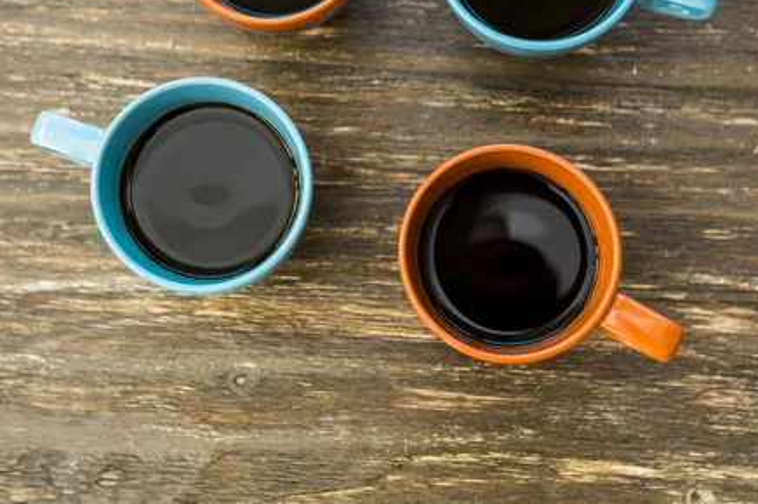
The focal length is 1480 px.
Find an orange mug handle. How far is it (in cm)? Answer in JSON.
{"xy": [642, 329], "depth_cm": 54.1}
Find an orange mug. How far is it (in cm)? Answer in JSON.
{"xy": [605, 270], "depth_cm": 55.9}
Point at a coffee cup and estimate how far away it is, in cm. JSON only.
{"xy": [520, 259], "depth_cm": 58.5}
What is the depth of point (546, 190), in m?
0.583
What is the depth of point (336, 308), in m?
0.598
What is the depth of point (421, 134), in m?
0.601
